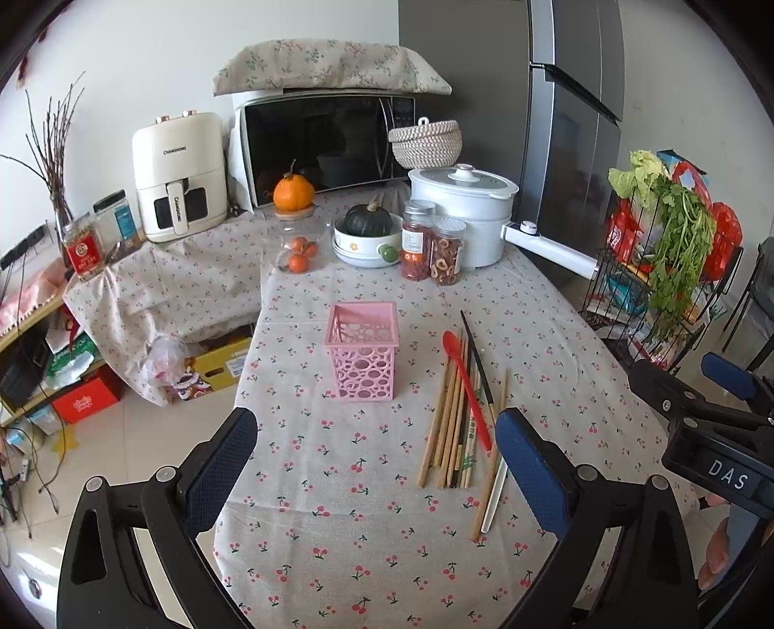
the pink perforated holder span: 12.0 cm.
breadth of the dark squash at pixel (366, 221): 10.1 cm.
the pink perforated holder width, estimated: 6.9 cm.
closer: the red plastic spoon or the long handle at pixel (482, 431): The long handle.
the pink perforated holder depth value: 37.8 cm.
